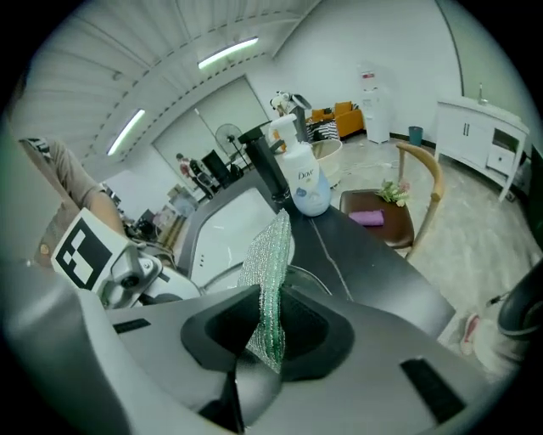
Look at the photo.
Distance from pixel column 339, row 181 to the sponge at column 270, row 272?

around 1.7 meters

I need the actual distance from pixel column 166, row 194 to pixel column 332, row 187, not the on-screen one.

around 4.4 meters

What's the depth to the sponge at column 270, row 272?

around 0.1 meters

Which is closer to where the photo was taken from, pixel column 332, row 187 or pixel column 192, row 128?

pixel column 332, row 187

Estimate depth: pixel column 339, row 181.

around 1.4 meters

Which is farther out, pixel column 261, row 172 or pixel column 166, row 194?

pixel column 166, row 194

